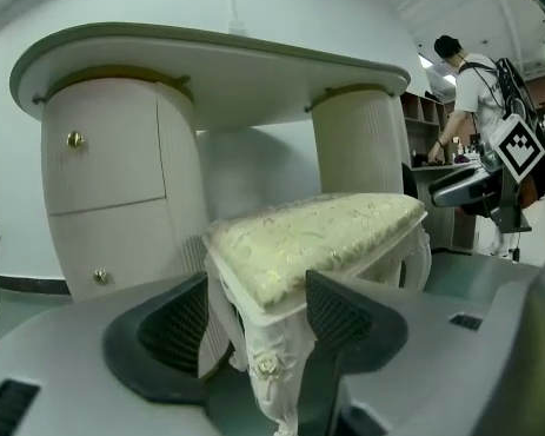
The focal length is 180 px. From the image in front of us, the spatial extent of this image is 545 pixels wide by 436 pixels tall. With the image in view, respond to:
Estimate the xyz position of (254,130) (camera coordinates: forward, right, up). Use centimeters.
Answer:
(84.0, -8.7, 45.3)

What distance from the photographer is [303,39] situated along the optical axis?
29.09 inches

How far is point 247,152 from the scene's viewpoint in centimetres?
87.6

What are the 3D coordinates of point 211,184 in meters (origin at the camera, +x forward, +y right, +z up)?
(0.863, -0.314, 0.168)

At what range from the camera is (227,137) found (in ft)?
2.66

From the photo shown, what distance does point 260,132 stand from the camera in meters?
0.85

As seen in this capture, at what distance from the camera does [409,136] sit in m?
1.05

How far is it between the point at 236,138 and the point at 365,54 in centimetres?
114.0

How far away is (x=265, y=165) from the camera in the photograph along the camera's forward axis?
909 millimetres

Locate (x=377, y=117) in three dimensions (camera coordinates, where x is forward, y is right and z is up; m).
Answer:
(0.444, 0.324, 0.290)

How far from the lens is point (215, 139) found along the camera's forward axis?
798 mm

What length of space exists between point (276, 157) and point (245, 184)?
22.0 cm

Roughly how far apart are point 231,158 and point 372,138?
65.6 cm

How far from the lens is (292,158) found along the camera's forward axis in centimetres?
93.1

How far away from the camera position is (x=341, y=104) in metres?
0.46
